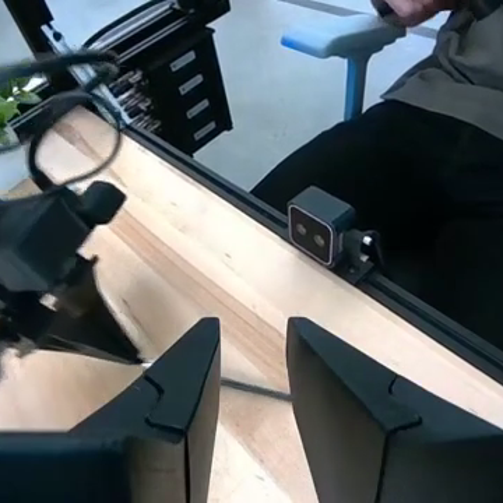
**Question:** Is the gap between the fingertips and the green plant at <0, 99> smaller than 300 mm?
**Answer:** nope

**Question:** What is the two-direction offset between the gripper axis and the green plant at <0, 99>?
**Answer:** left by 217 mm, then up by 49 mm

